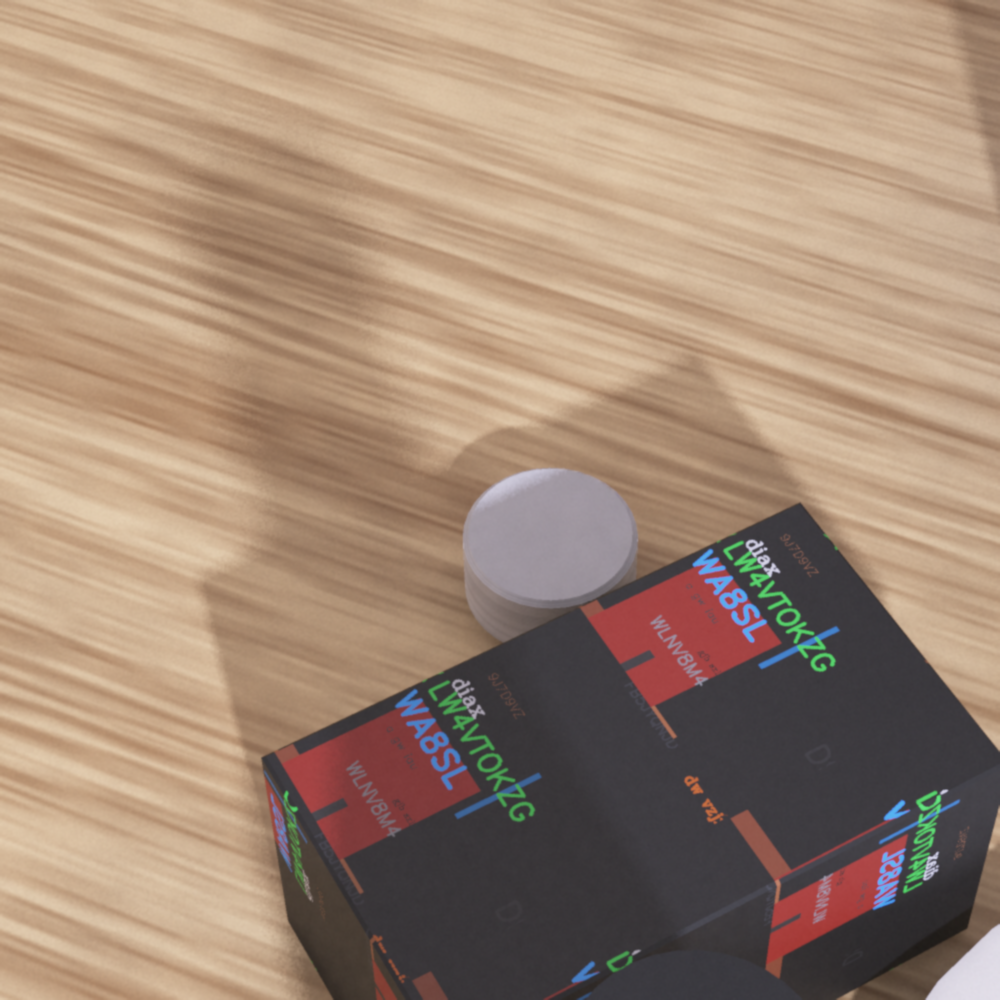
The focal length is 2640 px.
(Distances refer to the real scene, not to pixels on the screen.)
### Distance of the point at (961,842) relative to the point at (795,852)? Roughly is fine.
2 inches

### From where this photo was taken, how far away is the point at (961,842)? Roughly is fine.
20 inches

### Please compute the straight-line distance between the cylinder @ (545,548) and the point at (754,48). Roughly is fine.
8 inches

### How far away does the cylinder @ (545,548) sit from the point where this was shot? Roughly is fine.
23 inches

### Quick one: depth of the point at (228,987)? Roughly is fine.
22 inches

